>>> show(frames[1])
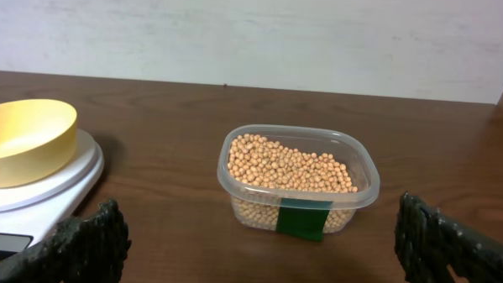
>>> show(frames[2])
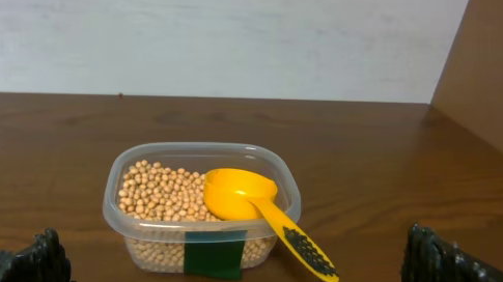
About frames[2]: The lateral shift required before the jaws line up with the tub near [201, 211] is 0.9 inches left.
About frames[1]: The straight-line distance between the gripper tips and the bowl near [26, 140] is 14.0 inches.
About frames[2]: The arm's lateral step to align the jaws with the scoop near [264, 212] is 1.0 inches right.
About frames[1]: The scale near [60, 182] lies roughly 10.8 inches from the fingertips.
